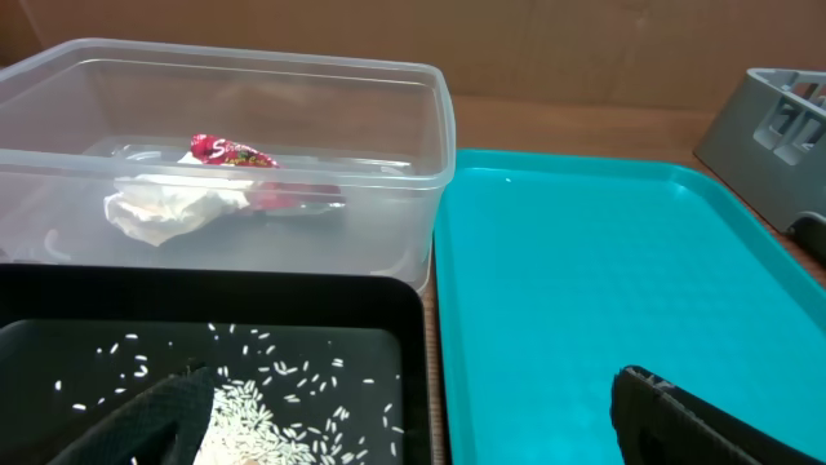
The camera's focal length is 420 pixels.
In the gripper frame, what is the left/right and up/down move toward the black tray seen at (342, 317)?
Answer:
The in-plane displacement from the gripper axis to the black tray seen at (342, 317) amounts to 0.046 metres left and 0.094 metres down.
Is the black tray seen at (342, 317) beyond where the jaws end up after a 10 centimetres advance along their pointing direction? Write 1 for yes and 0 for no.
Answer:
1
